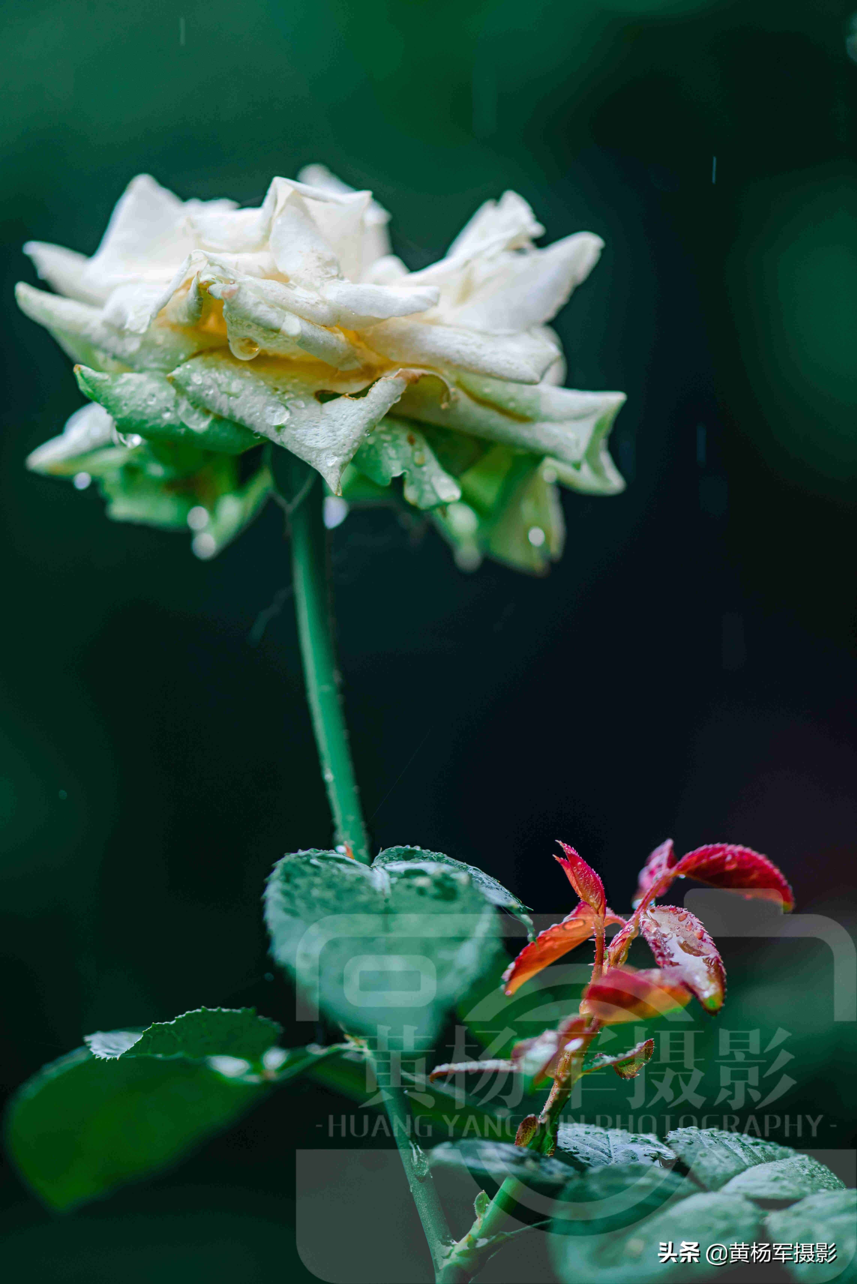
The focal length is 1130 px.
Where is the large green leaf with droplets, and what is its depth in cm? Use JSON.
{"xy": [378, 938], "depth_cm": 16.9}
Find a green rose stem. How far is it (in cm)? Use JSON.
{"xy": [321, 647], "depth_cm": 21.2}
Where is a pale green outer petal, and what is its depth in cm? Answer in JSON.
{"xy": [291, 407], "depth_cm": 18.0}
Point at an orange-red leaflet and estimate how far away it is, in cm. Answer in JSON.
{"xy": [736, 872], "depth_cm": 15.2}
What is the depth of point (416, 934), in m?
0.168
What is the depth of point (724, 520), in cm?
29.4
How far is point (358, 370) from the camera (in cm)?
19.0
